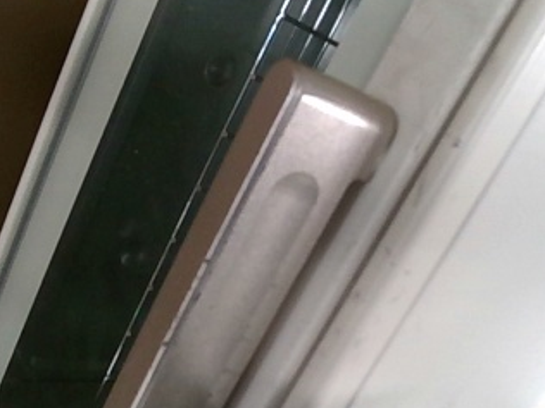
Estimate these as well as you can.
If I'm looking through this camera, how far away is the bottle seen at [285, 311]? No bottle in view, so I can't say.
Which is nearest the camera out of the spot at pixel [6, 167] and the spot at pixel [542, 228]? the spot at pixel [542, 228]
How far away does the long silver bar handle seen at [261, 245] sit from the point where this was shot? Looks like 5.2 in.
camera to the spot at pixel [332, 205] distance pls 5.4 in, roughly.
